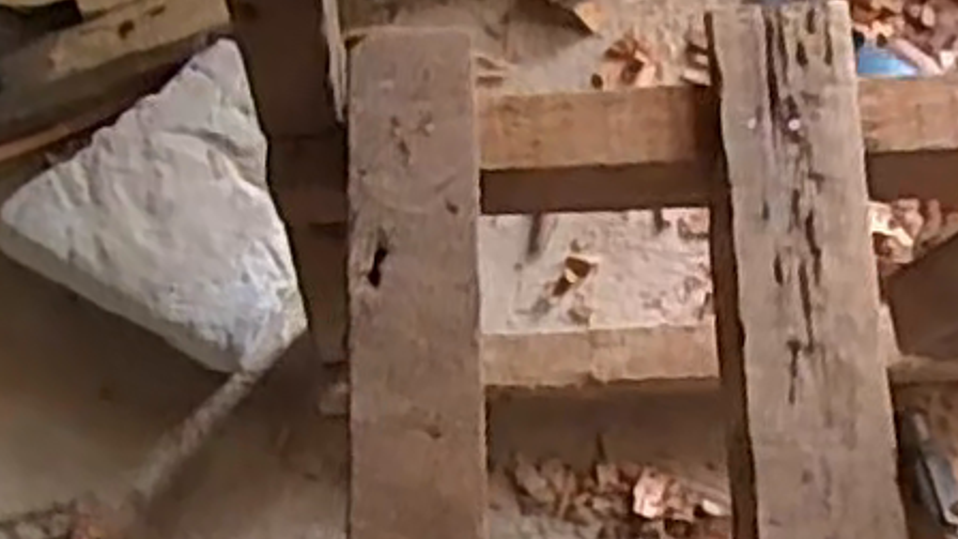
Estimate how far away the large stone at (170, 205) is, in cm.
91.6
